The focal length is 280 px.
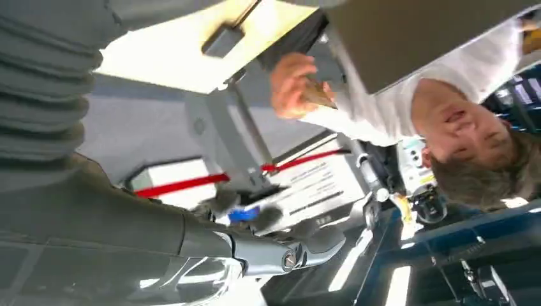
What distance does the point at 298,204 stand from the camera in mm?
6167

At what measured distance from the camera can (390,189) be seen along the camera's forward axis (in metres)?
1.926

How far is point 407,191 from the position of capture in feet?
6.230

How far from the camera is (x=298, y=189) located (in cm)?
611.1
